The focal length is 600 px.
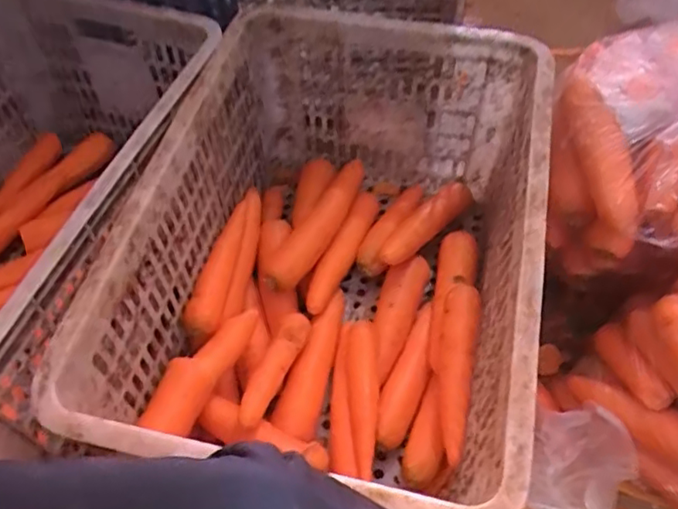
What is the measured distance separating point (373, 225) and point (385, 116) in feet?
0.458

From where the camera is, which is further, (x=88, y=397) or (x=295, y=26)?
(x=295, y=26)

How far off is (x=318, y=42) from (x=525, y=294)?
1.324 feet

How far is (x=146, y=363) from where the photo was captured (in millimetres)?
576

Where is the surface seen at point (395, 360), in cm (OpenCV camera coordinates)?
(6.4, 12.1, 68.4)

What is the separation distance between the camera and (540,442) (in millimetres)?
632

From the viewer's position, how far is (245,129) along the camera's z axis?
0.714 m

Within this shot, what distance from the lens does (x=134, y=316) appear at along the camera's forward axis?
1.771ft

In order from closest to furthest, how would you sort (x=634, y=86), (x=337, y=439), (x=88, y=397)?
(x=88, y=397) < (x=634, y=86) < (x=337, y=439)

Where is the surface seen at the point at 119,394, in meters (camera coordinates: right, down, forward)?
(-0.197, 0.126, 0.540)

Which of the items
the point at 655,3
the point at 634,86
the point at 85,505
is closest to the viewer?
the point at 85,505

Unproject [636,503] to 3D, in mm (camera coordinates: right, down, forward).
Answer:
(313, 262, 633)

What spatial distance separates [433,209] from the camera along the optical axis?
747mm

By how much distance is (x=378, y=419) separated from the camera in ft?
2.104

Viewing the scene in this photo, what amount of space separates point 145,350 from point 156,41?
38.6cm

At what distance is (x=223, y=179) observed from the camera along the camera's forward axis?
67.3cm

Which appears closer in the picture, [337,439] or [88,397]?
[88,397]

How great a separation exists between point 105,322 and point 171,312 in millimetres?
126

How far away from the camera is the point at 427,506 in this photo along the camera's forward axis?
38.9 centimetres

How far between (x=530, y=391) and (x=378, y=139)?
1.485ft

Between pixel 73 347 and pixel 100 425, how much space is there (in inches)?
2.72

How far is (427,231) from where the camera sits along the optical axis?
0.735m
